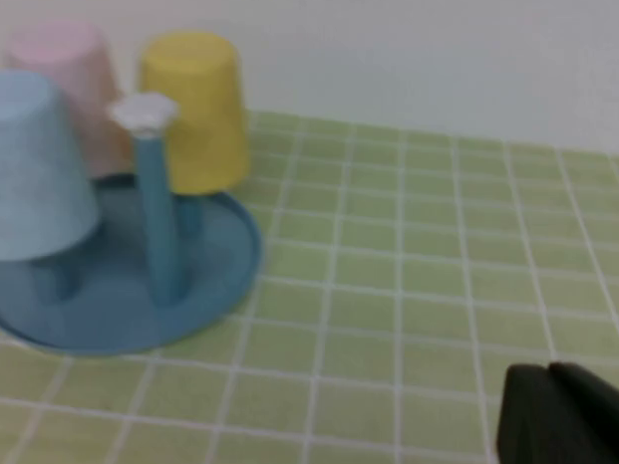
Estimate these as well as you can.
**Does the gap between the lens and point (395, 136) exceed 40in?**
No.

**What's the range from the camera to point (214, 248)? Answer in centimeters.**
44.0cm.

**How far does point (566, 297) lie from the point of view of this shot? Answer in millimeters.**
432mm.

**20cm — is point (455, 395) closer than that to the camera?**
No.

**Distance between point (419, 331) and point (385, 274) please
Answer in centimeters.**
5.6cm.

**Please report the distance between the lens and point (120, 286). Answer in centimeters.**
40.5cm.

